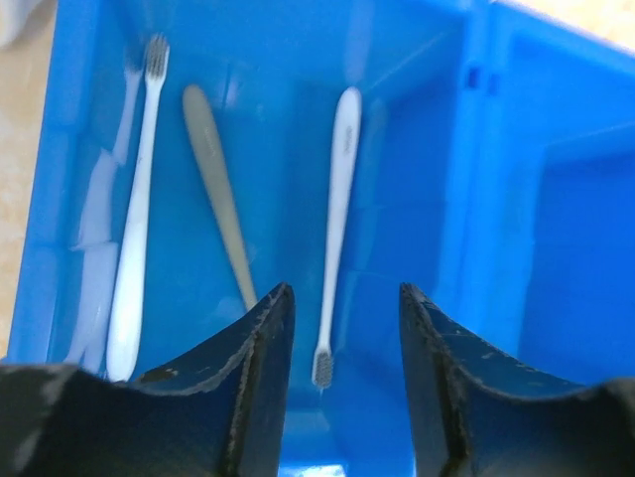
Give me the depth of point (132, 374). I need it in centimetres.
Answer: about 24.2 centimetres
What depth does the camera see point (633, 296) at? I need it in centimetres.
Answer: about 23.5 centimetres
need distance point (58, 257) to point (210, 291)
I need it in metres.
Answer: about 0.111 metres
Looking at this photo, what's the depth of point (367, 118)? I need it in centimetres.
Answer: about 26.9 centimetres
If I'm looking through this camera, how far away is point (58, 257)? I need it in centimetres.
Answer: about 14.7 centimetres
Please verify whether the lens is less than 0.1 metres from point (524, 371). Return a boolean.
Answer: true
